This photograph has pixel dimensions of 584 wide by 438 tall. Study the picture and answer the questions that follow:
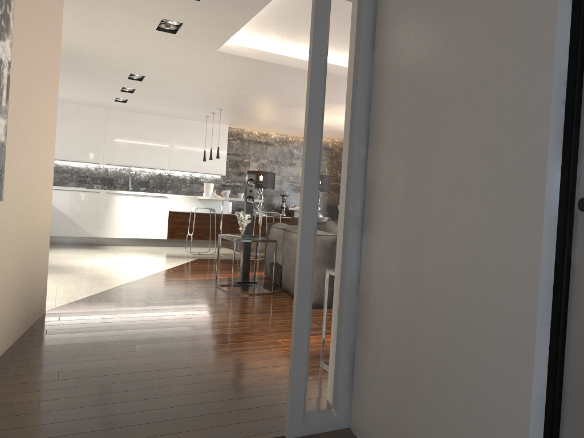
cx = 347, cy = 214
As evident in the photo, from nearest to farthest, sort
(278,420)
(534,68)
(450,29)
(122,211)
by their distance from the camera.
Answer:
(534,68), (450,29), (278,420), (122,211)

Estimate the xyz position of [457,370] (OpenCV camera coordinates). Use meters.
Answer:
(0.30, 0.43, 1.38)

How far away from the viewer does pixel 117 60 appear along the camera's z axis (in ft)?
19.3

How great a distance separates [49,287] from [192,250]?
176 inches

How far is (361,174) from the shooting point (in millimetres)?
2116

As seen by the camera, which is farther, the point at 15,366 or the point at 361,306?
the point at 15,366

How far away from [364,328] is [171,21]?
3.70 m

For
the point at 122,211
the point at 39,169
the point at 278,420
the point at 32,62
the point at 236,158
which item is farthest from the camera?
the point at 236,158

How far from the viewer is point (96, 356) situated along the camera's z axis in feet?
9.38

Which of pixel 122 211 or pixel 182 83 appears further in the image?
pixel 122 211

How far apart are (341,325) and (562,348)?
1.15 metres

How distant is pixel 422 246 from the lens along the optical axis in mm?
1606

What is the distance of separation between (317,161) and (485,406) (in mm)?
1126

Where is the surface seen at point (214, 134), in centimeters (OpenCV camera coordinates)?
(-269, -162, 1021)

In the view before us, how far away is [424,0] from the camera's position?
5.56 ft

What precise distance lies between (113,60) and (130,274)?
8.28ft

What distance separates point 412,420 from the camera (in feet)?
5.26

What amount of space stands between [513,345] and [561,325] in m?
0.13

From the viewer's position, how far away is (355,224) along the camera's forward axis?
211 cm

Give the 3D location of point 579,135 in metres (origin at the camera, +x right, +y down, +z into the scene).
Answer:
(0.50, -0.17, 1.08)

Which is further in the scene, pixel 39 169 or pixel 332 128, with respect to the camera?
pixel 39 169

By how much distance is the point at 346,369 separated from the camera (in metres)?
2.12

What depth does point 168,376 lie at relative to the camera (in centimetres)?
261
